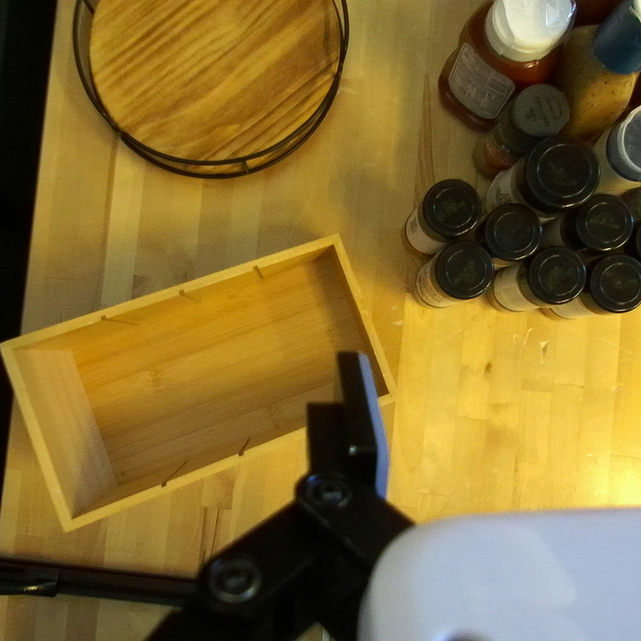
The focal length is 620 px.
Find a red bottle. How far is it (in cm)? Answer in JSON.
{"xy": [505, 56], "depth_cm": 44.7}
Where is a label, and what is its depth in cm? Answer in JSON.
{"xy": [481, 88], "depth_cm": 49.7}
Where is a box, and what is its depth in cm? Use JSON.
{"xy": [173, 379], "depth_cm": 57.2}
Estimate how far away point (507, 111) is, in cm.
47.6
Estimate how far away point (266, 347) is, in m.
0.570
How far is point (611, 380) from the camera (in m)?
0.568
